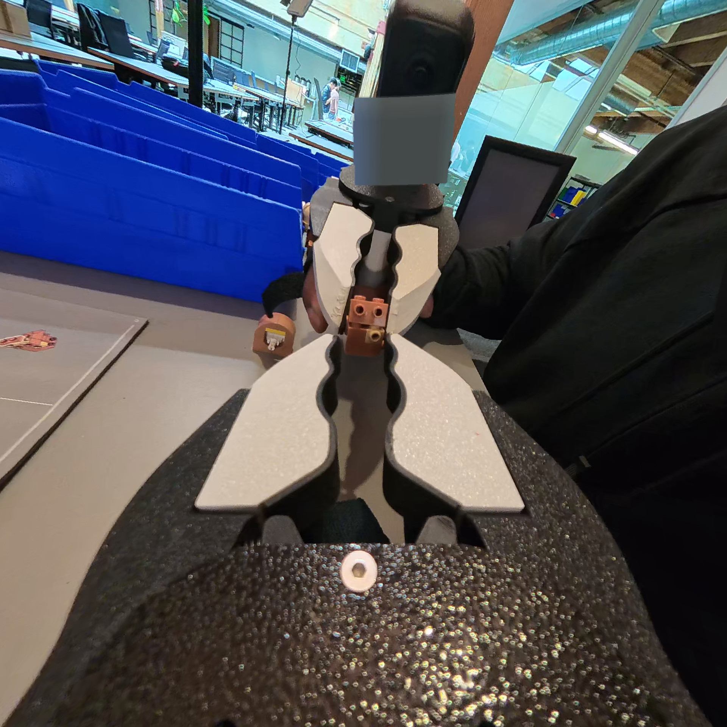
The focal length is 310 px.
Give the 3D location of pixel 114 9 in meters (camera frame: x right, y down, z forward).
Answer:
(-3.505, -4.995, 4.301)

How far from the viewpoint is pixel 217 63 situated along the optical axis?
4.57m

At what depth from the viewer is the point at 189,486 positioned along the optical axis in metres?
0.07

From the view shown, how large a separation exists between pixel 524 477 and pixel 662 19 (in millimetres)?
4149

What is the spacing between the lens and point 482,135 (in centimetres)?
384.4

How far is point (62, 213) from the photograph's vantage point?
0.24m

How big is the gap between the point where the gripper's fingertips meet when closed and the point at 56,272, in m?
0.28

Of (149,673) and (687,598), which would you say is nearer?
(149,673)

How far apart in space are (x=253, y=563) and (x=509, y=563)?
0.04 meters

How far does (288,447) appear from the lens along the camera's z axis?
0.246 feet

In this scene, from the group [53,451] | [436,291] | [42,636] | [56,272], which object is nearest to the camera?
[42,636]

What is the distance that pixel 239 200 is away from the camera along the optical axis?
0.795 ft

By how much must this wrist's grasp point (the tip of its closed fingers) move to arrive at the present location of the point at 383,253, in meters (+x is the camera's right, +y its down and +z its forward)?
(0.015, -0.066, 0.070)

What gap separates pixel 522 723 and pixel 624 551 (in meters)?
0.22

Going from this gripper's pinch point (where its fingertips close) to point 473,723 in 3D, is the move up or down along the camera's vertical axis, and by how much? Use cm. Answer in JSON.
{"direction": "down", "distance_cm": 5.3}

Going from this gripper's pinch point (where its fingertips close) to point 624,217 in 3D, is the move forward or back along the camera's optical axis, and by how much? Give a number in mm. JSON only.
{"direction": "forward", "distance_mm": 123}

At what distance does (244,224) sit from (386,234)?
0.423ft

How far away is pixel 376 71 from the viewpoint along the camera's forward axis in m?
4.80

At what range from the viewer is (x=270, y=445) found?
7.5cm

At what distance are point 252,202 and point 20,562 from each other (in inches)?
9.68

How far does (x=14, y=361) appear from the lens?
0.18 meters

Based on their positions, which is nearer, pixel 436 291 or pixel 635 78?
pixel 436 291

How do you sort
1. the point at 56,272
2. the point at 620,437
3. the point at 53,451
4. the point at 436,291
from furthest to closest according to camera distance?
1. the point at 436,291
2. the point at 56,272
3. the point at 620,437
4. the point at 53,451

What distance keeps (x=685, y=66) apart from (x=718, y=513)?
18.590 ft

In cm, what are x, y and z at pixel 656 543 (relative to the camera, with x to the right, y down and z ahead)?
(16.8, 10.3, 17.6)

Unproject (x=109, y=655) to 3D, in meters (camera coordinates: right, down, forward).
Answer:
(-0.034, 0.039, 0.040)

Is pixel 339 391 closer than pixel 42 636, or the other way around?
pixel 42 636
